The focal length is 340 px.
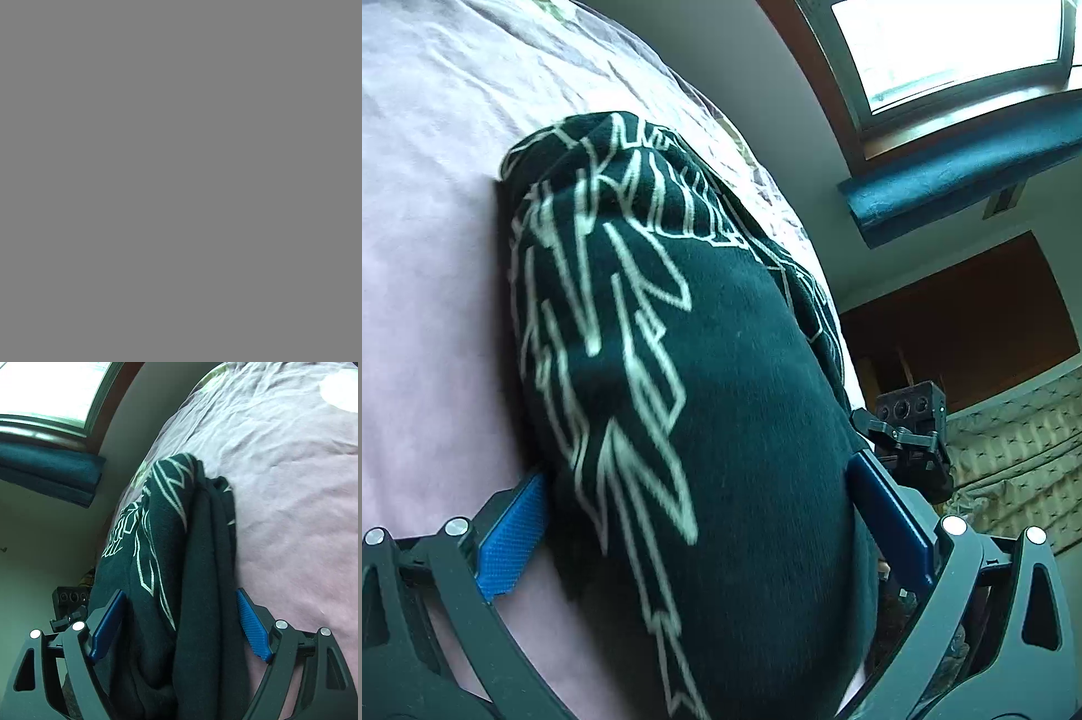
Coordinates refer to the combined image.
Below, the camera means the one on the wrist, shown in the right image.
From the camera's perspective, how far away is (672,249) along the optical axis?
0.095 metres

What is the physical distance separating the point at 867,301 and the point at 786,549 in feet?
7.602

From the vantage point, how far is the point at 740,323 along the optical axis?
9.4cm

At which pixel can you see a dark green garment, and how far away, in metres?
(734, 388), 0.083 metres

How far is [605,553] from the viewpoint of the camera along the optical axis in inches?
2.97

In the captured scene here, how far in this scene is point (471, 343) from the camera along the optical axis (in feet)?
0.288

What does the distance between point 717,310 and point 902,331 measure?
2.201m

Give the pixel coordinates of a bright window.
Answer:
(955, 44)

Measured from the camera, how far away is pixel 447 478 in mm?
67

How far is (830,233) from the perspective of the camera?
1.242 meters

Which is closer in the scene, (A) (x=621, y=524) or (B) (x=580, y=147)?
(A) (x=621, y=524)

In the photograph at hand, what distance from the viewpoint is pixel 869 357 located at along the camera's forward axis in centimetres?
180.1

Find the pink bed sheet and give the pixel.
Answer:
[385, 331]

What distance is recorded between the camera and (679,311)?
0.088 meters

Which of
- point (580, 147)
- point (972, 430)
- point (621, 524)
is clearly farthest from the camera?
point (972, 430)

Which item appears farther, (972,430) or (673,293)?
(972,430)

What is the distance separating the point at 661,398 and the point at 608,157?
82 millimetres

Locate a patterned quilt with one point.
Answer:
(1067,430)

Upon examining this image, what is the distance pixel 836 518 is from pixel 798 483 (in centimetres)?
1.9

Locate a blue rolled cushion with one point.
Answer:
(984,159)

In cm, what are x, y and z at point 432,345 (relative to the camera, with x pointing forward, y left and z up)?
(7.4, 8.6, 0.4)

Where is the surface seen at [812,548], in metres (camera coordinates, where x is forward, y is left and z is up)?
(0.076, -0.024, -0.048)
